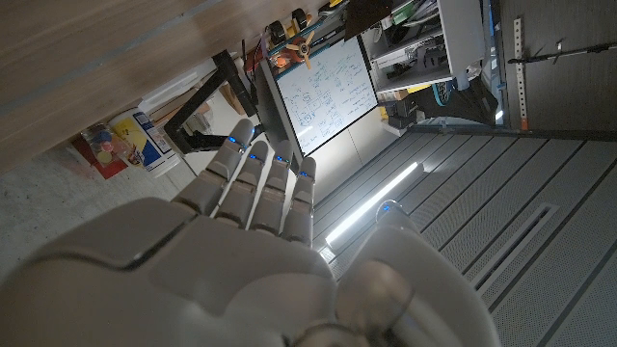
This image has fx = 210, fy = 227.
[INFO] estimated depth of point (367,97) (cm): 260
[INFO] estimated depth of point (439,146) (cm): 260
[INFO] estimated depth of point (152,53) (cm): 32
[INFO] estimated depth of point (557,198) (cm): 149
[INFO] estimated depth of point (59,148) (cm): 65
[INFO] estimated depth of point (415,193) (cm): 217
